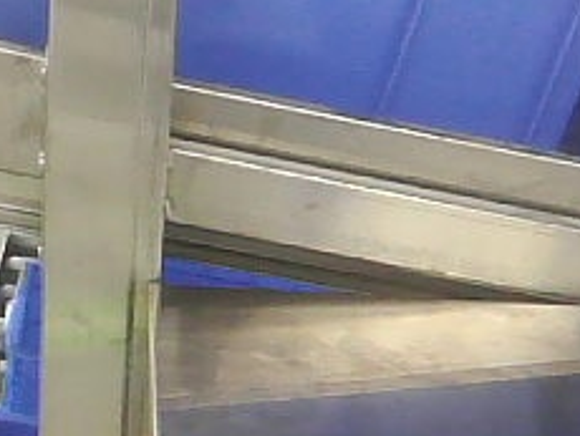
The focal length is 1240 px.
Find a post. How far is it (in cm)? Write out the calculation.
Position in the image: (104, 132)
Endpoints: (46, 142), (167, 146)
Size in the image = √((167 − 46)² + (146 − 142)²) = 121 px
Real size ≈ 6.2 cm
Depth = focal length × real size ÷ size in the image = 1240 × 6.2 ÷ 121 = 63.5 cm
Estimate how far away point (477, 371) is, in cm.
57.3
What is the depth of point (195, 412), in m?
0.505
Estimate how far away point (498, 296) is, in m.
0.684
